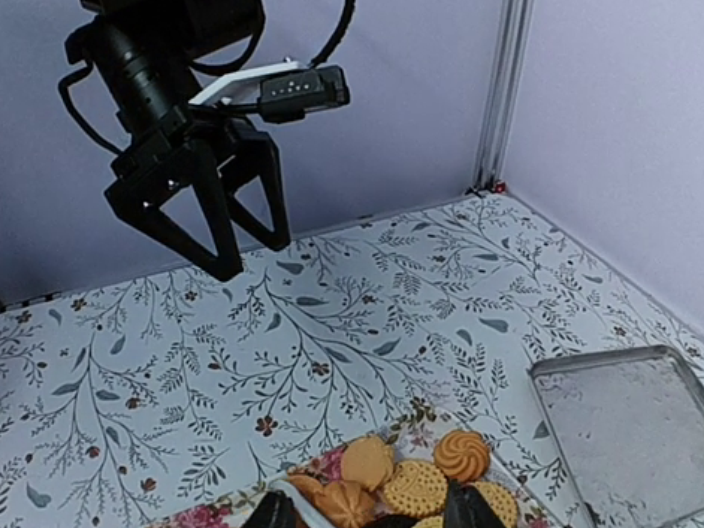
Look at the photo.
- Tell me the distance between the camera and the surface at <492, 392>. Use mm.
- Approx. 425 mm
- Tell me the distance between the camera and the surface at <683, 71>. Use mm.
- Approx. 452 mm
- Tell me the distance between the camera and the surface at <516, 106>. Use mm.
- Approx. 700 mm
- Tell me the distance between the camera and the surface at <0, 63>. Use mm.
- Approx. 396 mm
